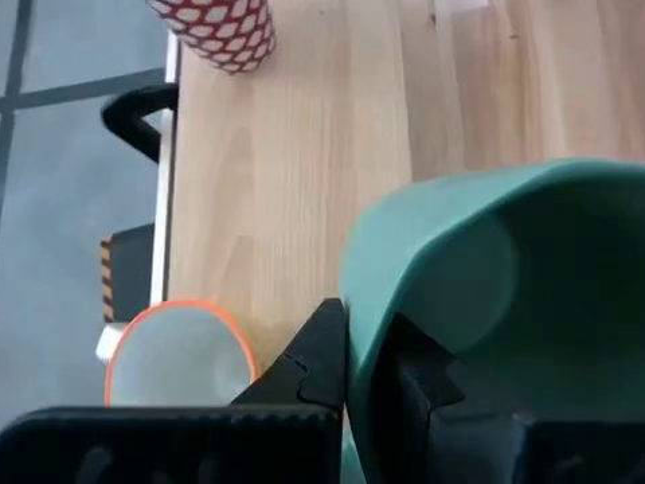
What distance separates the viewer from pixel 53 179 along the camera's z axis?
5.104 ft

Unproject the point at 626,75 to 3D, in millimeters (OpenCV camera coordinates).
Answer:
(238, -130, 339)

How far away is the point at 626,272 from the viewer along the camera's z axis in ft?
0.415

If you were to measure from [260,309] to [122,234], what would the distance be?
3.962ft

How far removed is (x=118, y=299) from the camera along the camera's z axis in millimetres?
1314

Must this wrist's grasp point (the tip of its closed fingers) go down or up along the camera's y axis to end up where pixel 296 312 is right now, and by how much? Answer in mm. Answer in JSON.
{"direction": "down", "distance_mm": 31}

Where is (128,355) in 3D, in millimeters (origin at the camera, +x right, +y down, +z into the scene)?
(-100, 58, 221)

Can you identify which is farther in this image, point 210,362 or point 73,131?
point 73,131

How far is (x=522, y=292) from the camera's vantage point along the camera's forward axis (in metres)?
0.161

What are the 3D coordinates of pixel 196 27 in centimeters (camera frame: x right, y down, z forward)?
(-8.9, -15.2, 30.7)

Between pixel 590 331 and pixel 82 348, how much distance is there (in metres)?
1.529

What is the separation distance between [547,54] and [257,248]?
0.286m

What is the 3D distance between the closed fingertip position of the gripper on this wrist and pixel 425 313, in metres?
0.060

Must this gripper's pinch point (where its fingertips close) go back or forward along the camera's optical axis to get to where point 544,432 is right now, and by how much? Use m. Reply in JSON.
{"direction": "back", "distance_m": 0.074}

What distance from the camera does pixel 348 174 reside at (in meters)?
0.330

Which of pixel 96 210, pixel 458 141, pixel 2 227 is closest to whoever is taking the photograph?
pixel 458 141

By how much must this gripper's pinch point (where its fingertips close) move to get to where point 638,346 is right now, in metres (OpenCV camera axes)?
(0.082, 0.010, 0.015)

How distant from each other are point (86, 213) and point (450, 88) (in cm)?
144.2

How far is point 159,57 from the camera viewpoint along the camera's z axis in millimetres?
1539

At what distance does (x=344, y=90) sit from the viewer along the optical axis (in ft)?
1.138

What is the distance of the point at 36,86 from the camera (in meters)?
1.682

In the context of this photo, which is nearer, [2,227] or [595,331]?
[595,331]

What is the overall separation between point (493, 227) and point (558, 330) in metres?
0.041

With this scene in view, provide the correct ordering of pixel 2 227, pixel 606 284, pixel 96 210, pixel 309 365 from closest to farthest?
pixel 309 365 < pixel 606 284 < pixel 96 210 < pixel 2 227

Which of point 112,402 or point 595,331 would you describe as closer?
point 595,331

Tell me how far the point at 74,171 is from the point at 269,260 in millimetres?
1496

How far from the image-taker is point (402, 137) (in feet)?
1.071
